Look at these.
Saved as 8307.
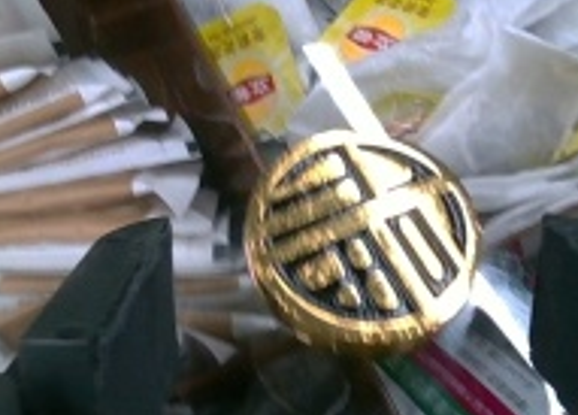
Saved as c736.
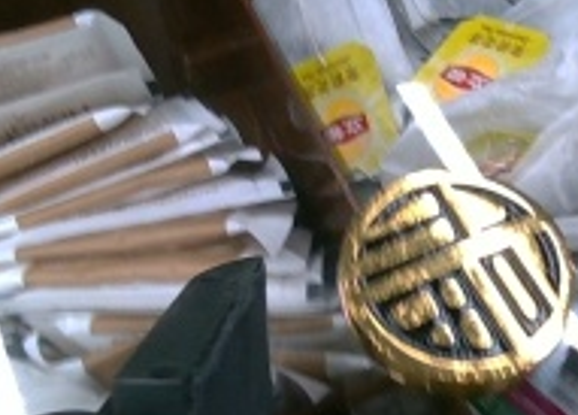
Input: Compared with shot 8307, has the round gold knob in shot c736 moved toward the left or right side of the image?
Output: right
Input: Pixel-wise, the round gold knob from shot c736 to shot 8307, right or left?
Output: left
